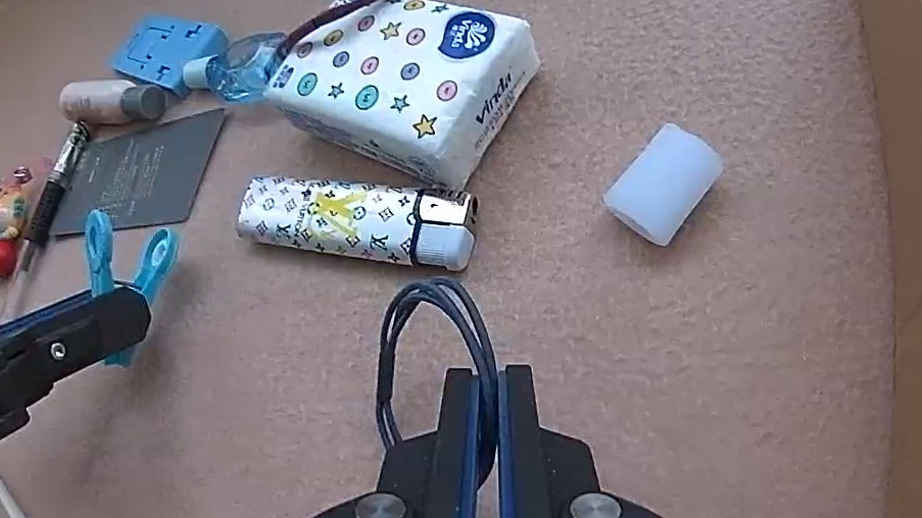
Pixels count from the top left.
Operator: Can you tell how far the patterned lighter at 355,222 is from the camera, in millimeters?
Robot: 184
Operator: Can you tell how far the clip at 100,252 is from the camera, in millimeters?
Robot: 171
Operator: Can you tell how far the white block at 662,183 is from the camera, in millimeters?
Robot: 162
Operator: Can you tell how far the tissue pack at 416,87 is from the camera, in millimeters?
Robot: 177
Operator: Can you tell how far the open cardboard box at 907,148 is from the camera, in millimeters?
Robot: 128
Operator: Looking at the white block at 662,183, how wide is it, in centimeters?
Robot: 2.1
